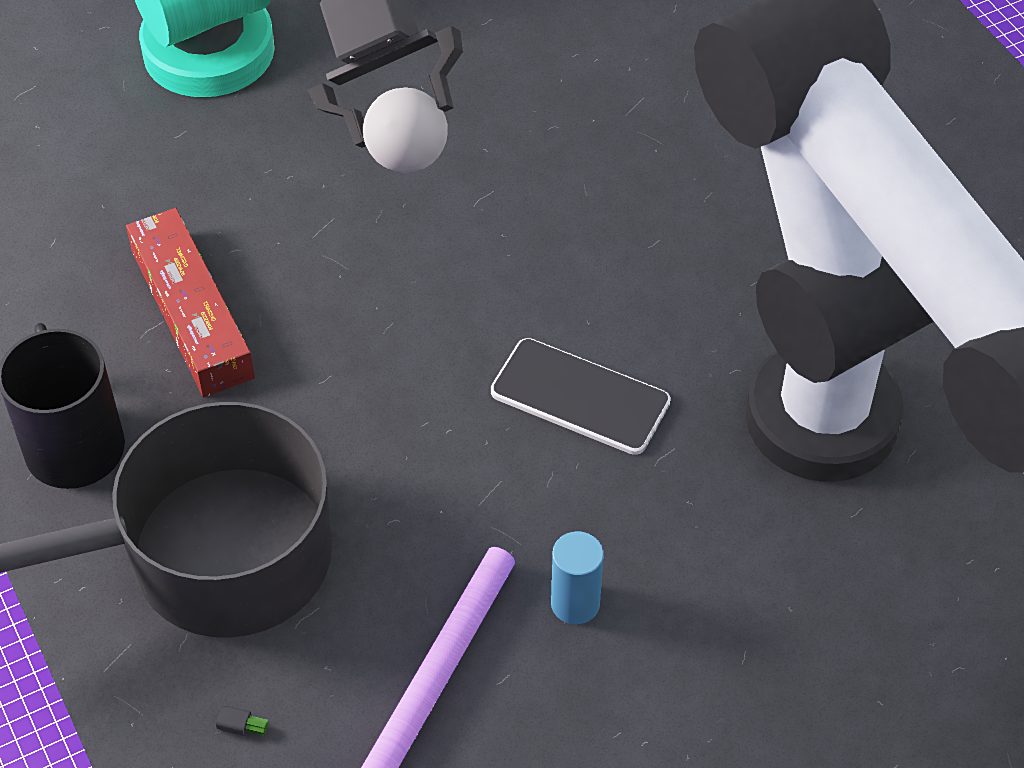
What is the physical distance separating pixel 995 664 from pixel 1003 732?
60 millimetres

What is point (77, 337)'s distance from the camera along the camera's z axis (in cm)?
166.0

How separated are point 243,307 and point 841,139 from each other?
61.4 cm

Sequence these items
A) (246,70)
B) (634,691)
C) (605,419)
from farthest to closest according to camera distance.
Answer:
(246,70)
(605,419)
(634,691)

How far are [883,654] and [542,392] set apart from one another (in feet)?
1.227

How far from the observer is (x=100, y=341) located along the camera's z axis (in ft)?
5.883

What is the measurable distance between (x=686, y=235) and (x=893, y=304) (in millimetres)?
344

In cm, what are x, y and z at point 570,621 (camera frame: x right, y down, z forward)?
(4.8, 19.3, 161.7)

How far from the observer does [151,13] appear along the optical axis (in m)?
1.922

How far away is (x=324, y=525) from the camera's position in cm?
159.8

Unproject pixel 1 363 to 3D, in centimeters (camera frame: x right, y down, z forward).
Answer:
(-42.1, -1.7, 163.9)

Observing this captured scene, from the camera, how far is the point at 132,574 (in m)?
1.648

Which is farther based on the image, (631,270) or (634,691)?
(631,270)

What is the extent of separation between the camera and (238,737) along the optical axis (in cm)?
156.0

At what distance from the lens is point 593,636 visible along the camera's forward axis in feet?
5.293

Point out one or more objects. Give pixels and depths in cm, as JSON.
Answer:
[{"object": "pot", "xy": [212, 520], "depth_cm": 167.5}, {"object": "box", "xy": [190, 302], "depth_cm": 176.9}]

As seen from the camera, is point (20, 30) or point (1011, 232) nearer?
point (1011, 232)

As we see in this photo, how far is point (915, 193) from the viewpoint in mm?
1438
